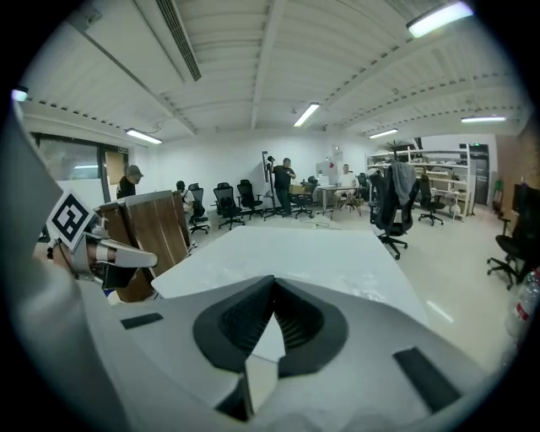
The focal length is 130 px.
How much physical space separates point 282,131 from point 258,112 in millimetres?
1036

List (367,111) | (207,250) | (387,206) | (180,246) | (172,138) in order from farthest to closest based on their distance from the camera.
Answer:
(172,138) → (367,111) → (180,246) → (387,206) → (207,250)

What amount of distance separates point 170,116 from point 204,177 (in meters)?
1.927

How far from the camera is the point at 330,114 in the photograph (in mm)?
2876

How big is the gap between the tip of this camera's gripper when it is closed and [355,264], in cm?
38.4

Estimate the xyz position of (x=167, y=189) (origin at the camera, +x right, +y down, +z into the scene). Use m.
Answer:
(-3.296, -0.777, 3.302)

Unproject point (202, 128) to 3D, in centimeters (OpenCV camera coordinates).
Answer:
(-209.5, -259.1, 314.1)

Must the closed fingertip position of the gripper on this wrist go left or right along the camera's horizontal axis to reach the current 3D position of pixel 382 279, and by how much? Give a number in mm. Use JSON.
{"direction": "right", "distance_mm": 315}

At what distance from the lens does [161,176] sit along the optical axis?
318.2 cm

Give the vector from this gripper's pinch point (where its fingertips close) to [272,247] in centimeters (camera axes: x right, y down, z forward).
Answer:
(1.1, 8.9, 41.9)

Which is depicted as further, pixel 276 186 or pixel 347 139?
pixel 347 139

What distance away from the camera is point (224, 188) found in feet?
9.985

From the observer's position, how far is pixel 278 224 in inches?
111.79

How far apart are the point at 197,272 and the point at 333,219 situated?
290.6 cm

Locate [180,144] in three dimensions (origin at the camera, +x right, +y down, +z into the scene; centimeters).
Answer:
(-281.1, -214.4, 313.6)

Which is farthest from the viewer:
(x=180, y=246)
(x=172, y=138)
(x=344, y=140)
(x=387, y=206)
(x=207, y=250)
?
(x=344, y=140)

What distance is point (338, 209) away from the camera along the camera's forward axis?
349.8cm

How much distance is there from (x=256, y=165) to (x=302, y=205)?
1.835m

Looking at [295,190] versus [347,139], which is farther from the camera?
[347,139]

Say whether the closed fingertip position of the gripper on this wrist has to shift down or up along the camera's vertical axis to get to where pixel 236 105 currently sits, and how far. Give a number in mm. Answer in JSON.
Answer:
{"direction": "up", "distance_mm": 2512}

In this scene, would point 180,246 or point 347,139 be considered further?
point 347,139

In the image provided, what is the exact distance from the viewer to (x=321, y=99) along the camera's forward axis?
7.293ft

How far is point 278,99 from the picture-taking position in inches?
89.16

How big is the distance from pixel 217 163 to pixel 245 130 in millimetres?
1314

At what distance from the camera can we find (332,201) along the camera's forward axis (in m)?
3.648

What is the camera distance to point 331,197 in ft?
11.839

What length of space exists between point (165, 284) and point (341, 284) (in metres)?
0.542
